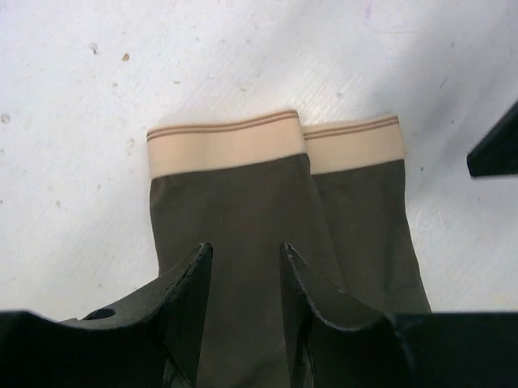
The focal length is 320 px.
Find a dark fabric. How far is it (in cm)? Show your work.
Pixel: (362, 198)
Edge pixels: (335, 250), (410, 236)
Size in the image = √((410 − 335)² + (250 − 236)²) = 76 px
True size ≈ 5.8 cm
Depth = focal length × true size ÷ size in the image = 320 × 5.8 ÷ 76 = 24.4 cm
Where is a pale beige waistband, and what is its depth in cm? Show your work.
Pixel: (193, 147)
Edge pixels: (148, 154), (301, 132)
Size in the image = √((301 − 148)² + (154 − 132)²) = 155 px
True size ≈ 11.7 cm
Depth = focal length × true size ÷ size in the image = 320 × 11.7 ÷ 155 = 24.2 cm
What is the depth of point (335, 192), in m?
0.240
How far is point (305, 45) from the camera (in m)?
0.252
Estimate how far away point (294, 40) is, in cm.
25.2
